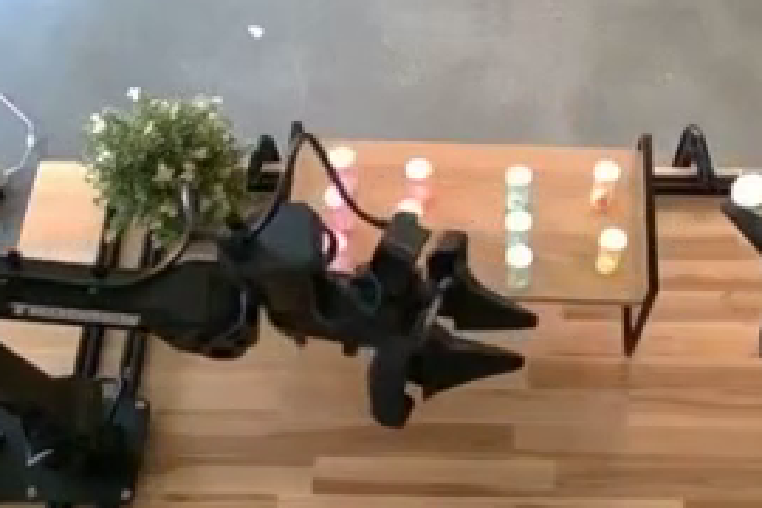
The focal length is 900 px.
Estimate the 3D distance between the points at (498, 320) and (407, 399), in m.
0.103
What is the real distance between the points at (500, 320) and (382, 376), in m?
0.134
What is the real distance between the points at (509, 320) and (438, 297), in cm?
6.2
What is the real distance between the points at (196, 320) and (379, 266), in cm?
15.6
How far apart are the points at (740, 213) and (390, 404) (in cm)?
28.1
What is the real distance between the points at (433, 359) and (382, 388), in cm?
5.6
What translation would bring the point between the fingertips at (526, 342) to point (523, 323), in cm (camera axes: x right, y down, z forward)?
-0.1, -1.5, 1.9
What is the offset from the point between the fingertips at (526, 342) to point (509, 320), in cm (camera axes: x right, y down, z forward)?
-1.2, -1.8, 2.2
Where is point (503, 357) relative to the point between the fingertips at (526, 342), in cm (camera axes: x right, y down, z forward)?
-1.9, 1.0, -2.4
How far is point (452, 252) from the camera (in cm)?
74.5
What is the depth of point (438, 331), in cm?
67.3
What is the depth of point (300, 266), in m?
0.645
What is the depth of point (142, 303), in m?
0.699
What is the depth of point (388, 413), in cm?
65.7
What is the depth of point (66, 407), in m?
0.896
